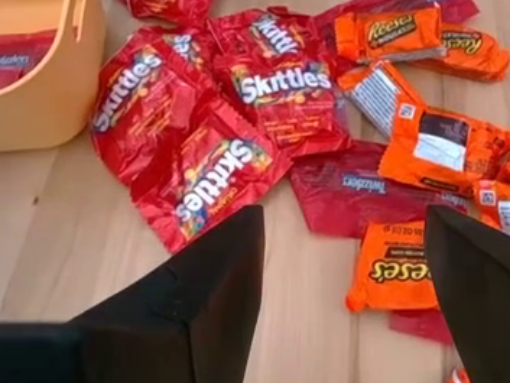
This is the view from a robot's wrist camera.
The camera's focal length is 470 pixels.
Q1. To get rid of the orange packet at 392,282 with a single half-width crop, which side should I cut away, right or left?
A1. right

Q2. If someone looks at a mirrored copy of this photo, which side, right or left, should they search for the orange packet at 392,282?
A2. left

